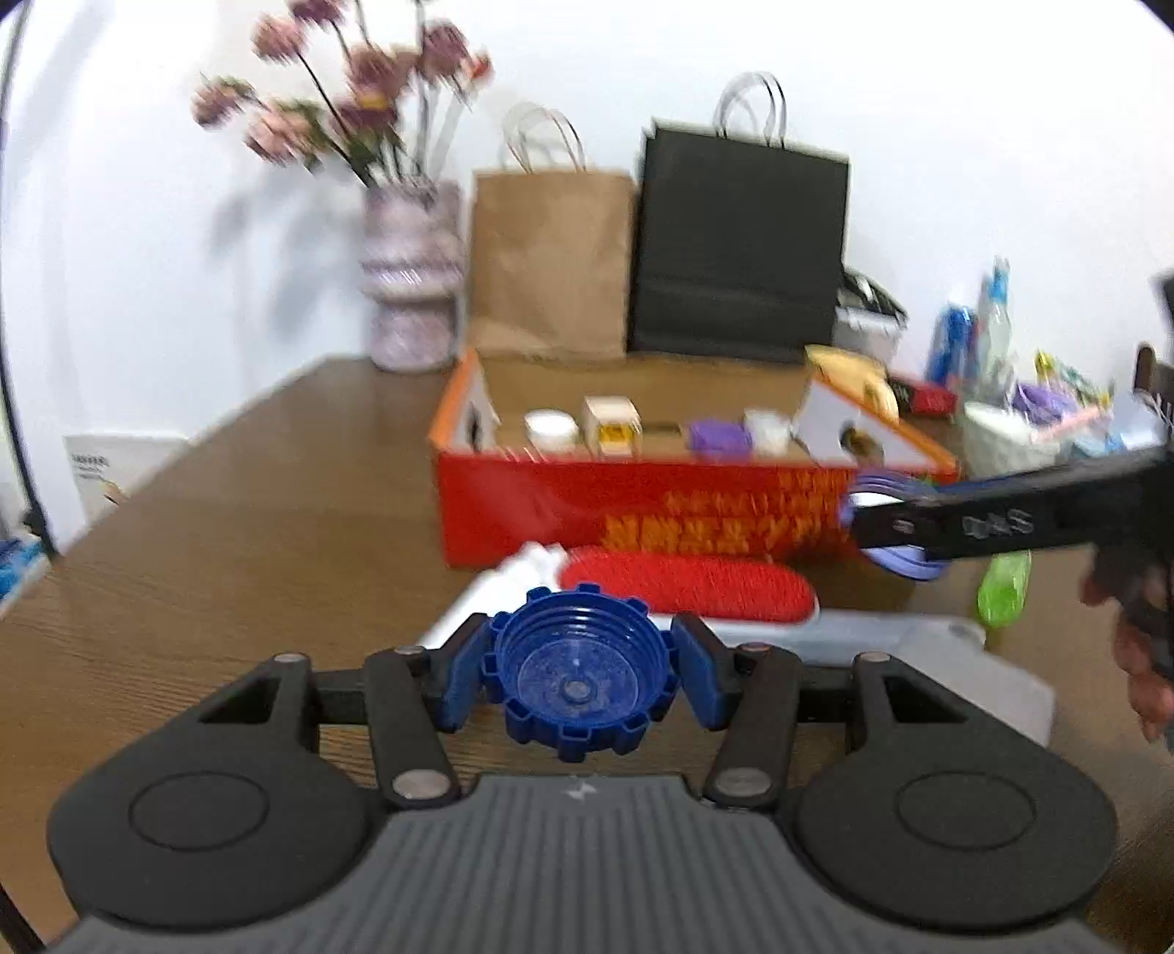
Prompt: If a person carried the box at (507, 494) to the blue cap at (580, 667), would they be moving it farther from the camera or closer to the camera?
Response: Closer.

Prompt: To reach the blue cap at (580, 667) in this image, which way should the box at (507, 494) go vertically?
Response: Down.

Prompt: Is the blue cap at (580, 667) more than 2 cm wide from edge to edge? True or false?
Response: True.

